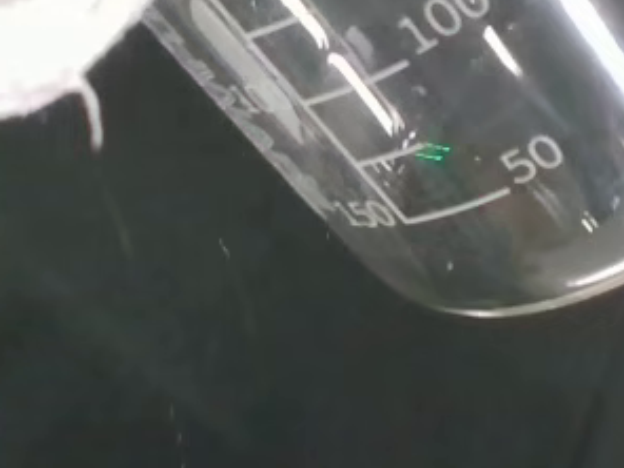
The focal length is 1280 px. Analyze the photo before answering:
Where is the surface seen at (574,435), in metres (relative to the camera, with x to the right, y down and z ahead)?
(0.094, 0.072, 0.463)

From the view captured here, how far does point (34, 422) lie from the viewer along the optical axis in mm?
297

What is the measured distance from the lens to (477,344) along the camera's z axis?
0.42 m

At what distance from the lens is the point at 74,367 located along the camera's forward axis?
0.30 meters

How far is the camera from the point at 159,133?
32.1 centimetres

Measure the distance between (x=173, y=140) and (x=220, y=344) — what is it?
5.6cm

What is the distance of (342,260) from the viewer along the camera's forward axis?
372 mm

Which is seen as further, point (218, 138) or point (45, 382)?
point (218, 138)

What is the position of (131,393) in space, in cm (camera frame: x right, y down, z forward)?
(-4.5, 3.9, 31.7)

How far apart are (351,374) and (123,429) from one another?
8.4 cm

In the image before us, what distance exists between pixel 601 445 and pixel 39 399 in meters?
0.25

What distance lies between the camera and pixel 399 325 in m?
0.39

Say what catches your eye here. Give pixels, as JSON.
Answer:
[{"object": "held beaker", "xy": [530, 41]}]

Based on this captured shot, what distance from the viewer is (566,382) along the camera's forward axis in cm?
45.8

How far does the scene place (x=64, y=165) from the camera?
0.30m

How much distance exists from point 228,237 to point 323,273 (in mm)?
38

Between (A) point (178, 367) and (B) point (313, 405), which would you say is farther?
(B) point (313, 405)
